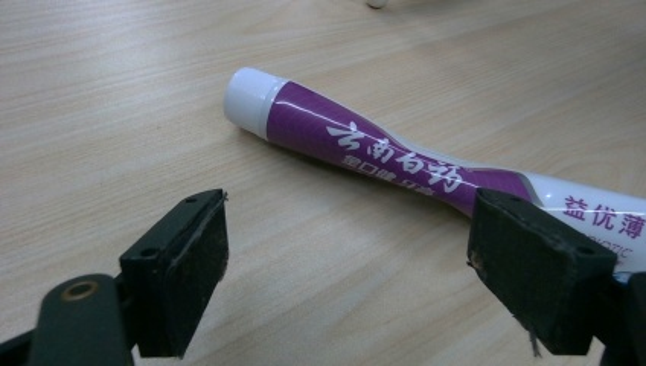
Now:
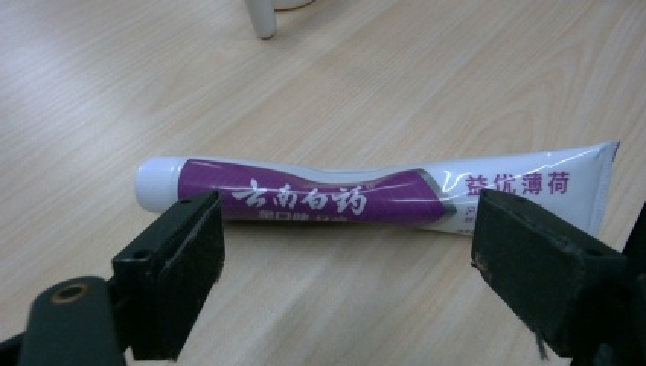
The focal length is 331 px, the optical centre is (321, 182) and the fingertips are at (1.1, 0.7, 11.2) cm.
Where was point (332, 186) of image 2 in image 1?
[430, 157]
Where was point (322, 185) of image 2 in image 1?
[419, 152]
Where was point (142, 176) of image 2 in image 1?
[238, 81]
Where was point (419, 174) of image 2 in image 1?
[519, 177]
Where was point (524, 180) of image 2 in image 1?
[625, 220]
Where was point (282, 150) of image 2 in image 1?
[368, 113]
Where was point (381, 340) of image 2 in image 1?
[425, 323]
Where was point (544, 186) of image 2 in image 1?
[642, 233]
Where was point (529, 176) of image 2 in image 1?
[632, 217]
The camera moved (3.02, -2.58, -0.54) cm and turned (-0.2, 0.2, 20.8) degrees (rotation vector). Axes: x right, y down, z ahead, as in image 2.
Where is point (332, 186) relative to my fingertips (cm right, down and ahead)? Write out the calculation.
Same point in image 1: (430, 157)
Lens distortion: small
Without the rotation = (430, 157) rotated by (0.2, -0.2, -20.8) degrees = (413, 119)
Shift in x = 413 - 332 = 81 px
Pixels from centre = 413 - 321 = 92 px
Depth = (focal length * move right - pixels from centre * move ahead) / shift = (331 * 3.02 - 92 * (-0.54)) / 81 = (999.62 - (-49.68)) / 81 = 1049.3 / 81 = 13.0 cm
Right of the camera = (x - centre x) * depth / focal length = (332 - 321) * 13.0 / 331 = 0.4 cm
Down from the camera = (y - centre y) * depth / focal length = (186 - 182) * 13.0 / 331 = 0.2 cm
From the fingertips = (right, down, depth) - fingertips = (0.4, 0.2, 13.0) - (1.1, 0.7, 11.2) = (-0.7, -0.5, 1.8) cm
Between the fingers? no
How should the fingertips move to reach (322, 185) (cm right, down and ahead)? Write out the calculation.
Same point in image 1: (419, 152)
Lens distortion: small
Without the rotation = (419, 152) rotated by (0.2, -0.2, -20.8) degrees = (401, 118)
Shift in x = 401 - 322 = 79 px
Pixels from centre = 401 - 321 = 80 px
Depth = (focal length * move right - pixels from centre * move ahead) / shift = (331 * 3.02 - 80 * (-0.54)) / 79 = (999.62 - (-43.2)) / 79 = 1042.82 / 79 = 13.2 cm
Right of the camera = (x - centre x) * depth / focal length = (322 - 321) * 13.2 / 331 = 0.0 cm
Down from the camera = (y - centre y) * depth / focal length = (185 - 182) * 13.2 / 331 = 0.1 cm
From the fingertips = (right, down, depth) - fingertips = (0.0, 0.1, 13.2) - (1.1, 0.7, 11.2) = (-1.1, -0.6, 2.0) cm
Between the fingers? no
